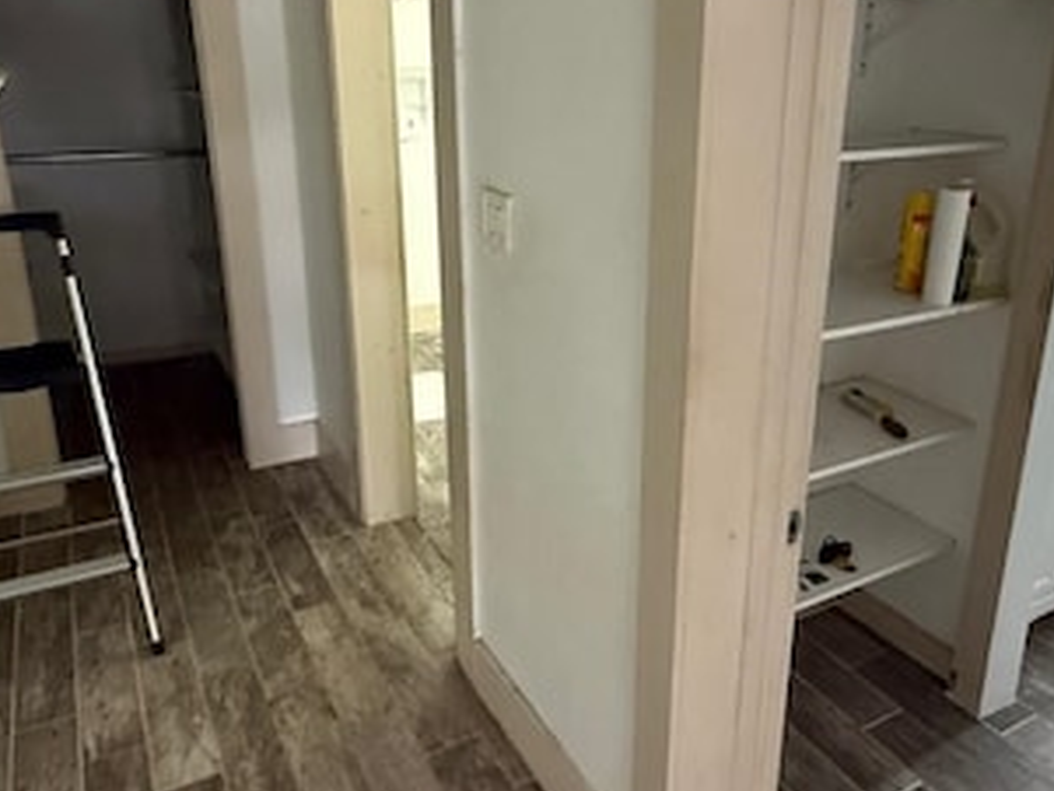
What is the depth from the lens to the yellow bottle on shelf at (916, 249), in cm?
207.4
